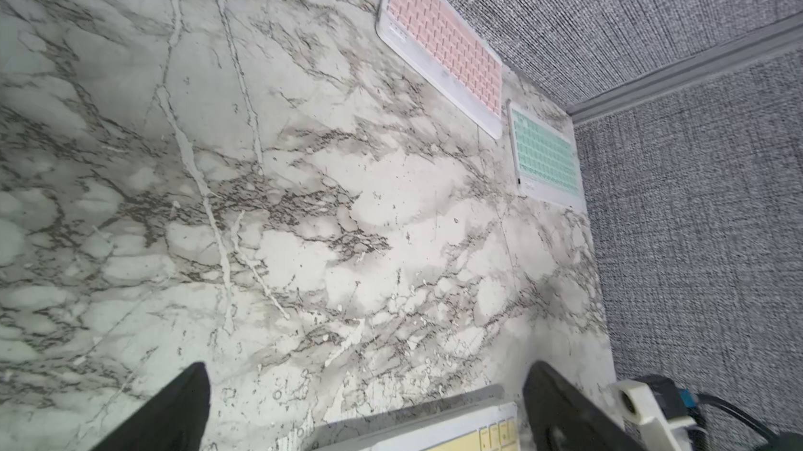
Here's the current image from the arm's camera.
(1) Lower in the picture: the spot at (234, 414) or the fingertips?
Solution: the spot at (234, 414)
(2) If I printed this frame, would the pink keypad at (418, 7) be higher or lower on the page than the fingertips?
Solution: higher
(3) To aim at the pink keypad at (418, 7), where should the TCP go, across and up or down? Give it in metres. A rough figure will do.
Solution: right: 0.07m, up: 0.10m
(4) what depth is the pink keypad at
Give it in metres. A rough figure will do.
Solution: 0.41m
